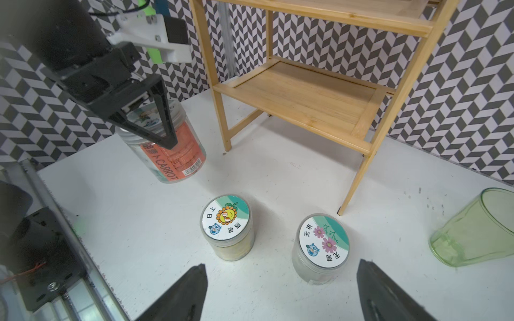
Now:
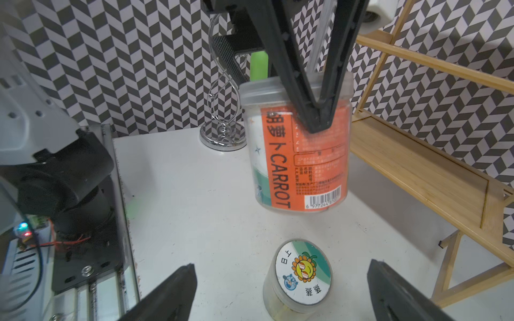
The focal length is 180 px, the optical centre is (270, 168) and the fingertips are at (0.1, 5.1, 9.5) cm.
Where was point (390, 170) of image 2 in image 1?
[282, 111]
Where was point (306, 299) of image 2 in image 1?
[228, 235]
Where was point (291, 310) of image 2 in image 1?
[222, 247]
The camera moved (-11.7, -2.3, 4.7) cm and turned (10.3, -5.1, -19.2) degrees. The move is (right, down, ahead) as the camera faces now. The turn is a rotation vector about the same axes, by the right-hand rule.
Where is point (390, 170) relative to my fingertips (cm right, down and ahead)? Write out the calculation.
Match in image 1: (282, 111)
Lens distortion: small
Without the rotation = (282, 111) rotated by (-10.3, 5.1, 19.2) degrees = (310, 153)
Disparity in x = 310 − 390 = -80 px
Pixels from centre = 310 − 270 = 40 px
Depth = (focal length × move right − pixels from centre × move ahead) / disparity = (180 × (-11.7) − 40 × 4.7) / (-80) = (-2106 − 188) / (-80) = -2294 / (-80) = 28.7 cm
Right of the camera ≈ 18.9 cm
Down from the camera ≈ 0.3 cm
From the fingertips = (right, down, depth) − fingertips = (18.9, 0.3, 28.7) − (0.1, 5.1, 9.5) = (18.8, -4.8, 19.2) cm
Between the fingers? no
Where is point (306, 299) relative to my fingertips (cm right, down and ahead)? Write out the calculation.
Match in image 1: (228, 235)
Lens distortion: small
Without the rotation = (228, 235) rotated by (-10.3, 5.1, 19.2) degrees = (215, 256)
Disparity in x = 215 − 306 = -91 px
Pixels from centre = 215 − 270 = -55 px
Depth = (focal length × move right − pixels from centre × move ahead) / disparity = (180 × (-11.7) − (-55) × 4.7) / (-91) = (-2106 − (-258.5)) / (-91) = -1847.5 / (-91) = 20.3 cm
Right of the camera ≈ 3.9 cm
Down from the camera ≈ 13.9 cm
From the fingertips = (right, down, depth) − fingertips = (3.9, 13.9, 20.3) − (0.1, 5.1, 9.5) = (3.8, 8.8, 10.8) cm
Between the fingers? no
